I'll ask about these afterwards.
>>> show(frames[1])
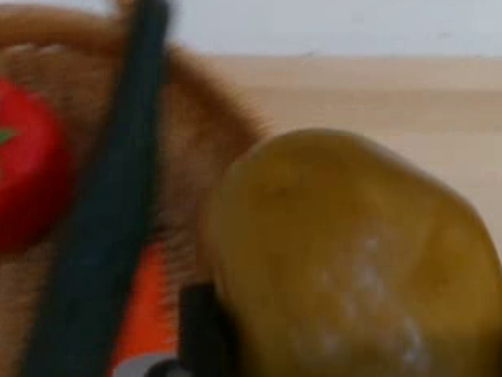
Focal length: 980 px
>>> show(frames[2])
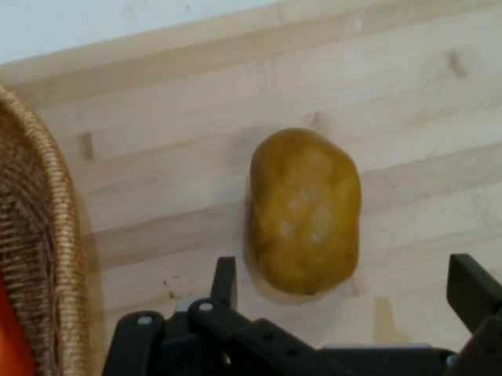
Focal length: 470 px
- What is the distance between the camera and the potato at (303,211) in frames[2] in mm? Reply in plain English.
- 234mm.
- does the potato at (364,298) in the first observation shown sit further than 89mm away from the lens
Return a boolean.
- True
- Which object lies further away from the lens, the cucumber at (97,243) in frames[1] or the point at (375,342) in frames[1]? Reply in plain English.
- My answer is the cucumber at (97,243) in frames[1].
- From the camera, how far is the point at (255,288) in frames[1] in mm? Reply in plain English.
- It's roughly 163mm from the lens.
